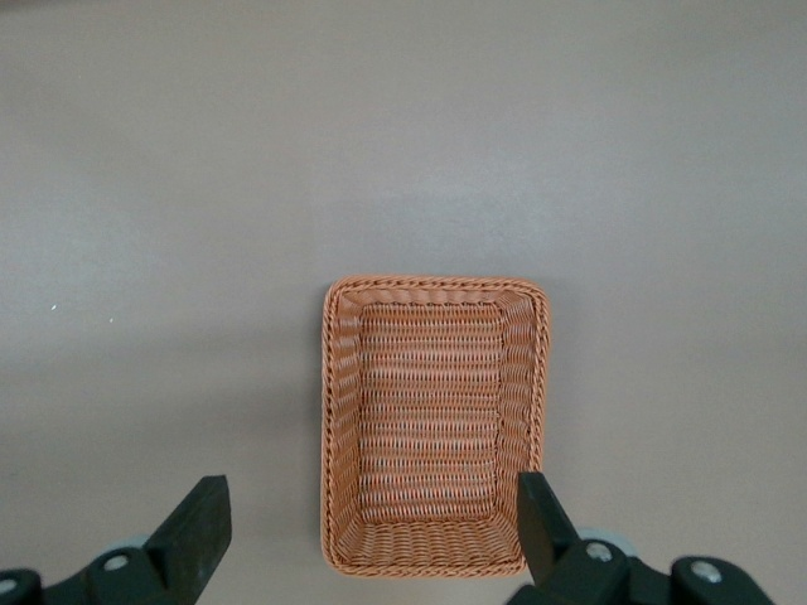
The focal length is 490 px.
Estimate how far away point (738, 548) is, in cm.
60.8
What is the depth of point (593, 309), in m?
0.58
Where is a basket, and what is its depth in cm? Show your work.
Pixel: (435, 359)
Endpoints: (434, 575), (436, 278)
Span in pixels = √((436 - 434)² + (575 - 278)²) = 297 px
Real span ≈ 33.2 cm
Depth = focal length · real span / span in pixels = 490 · 33.2 / 297 = 54.8 cm
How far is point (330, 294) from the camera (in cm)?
52.0
